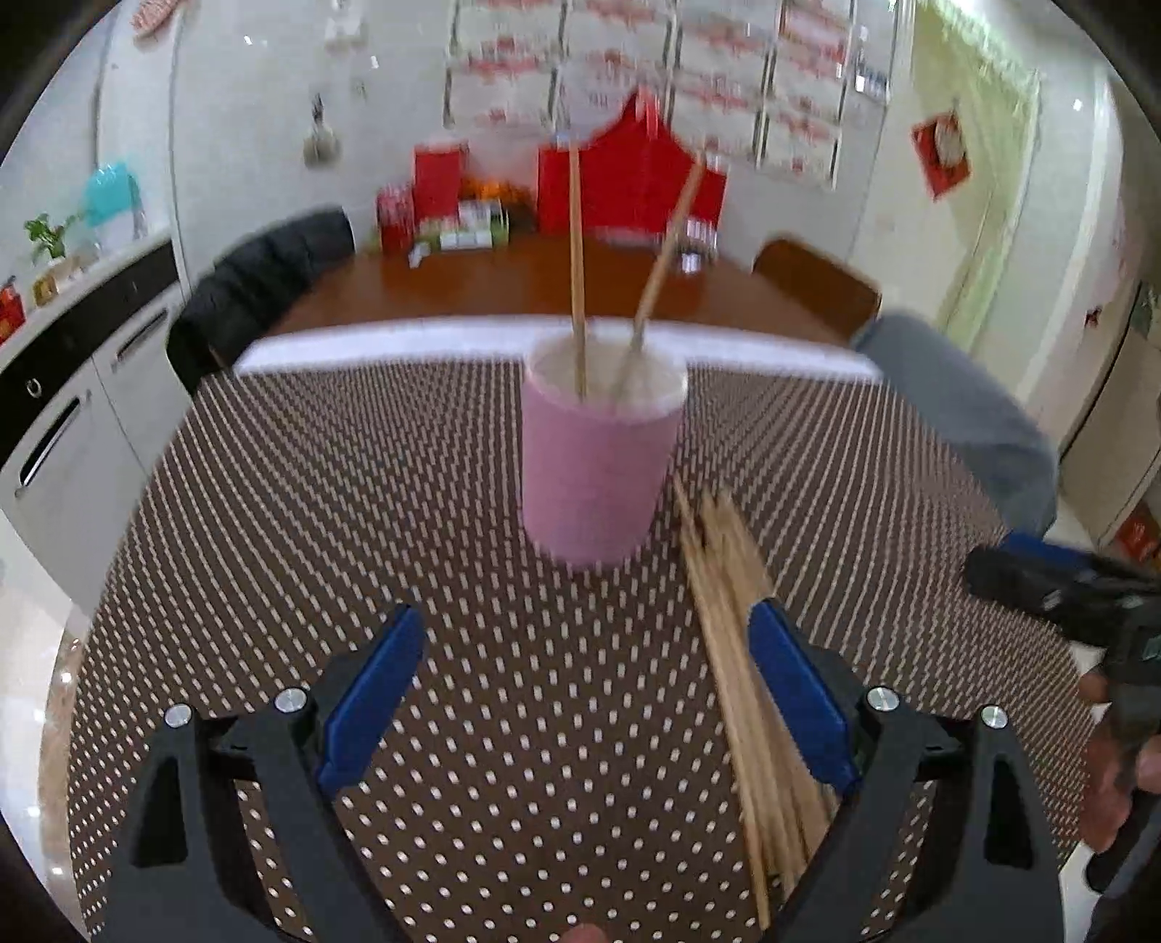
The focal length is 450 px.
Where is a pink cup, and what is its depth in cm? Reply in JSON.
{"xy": [594, 460], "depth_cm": 20.3}
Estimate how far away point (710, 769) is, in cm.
17.3
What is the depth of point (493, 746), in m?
0.175
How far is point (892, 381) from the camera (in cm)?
57.1
